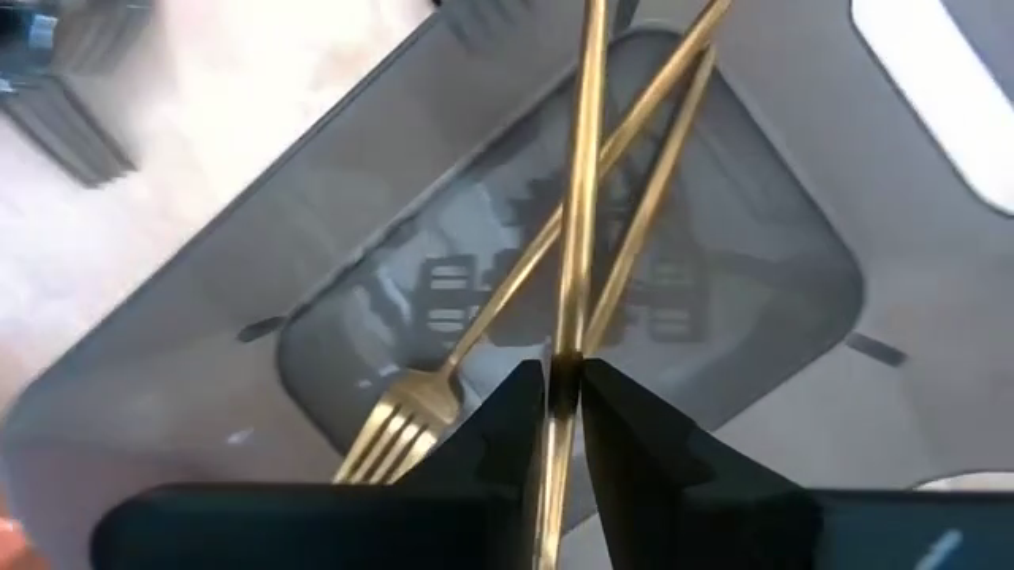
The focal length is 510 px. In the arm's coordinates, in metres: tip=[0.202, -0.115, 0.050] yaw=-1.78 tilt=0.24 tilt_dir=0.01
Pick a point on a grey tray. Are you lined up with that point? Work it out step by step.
Grey tray: pixel (745, 319)
Going straight down, the gripper lands at: (552, 325)
Offset right in the image ≈ 0.065 m
Offset up in the image ≈ 0.002 m
Image right, in the arm's axes = (cos(yaw), sin(yaw)) = (cos(-1.78), sin(-1.78)) = (-0.208, -0.978)
Image up, in the arm's axes = (-sin(yaw), cos(yaw)) = (0.978, -0.208)
Move = offset right × image right + offset up × image up = 0.065 × (-0.208, -0.978) + 0.002 × (0.978, -0.208) = (-0.012, -0.064) m
Target = tip + move = (0.202, -0.115) + (-0.012, -0.064) = (0.190, -0.179) m
Length of the move = √((-0.012)² + (-0.064)²) = 0.065 m
Lined up (within 0.02 m)? 0.065 ≥ 0.02, so no
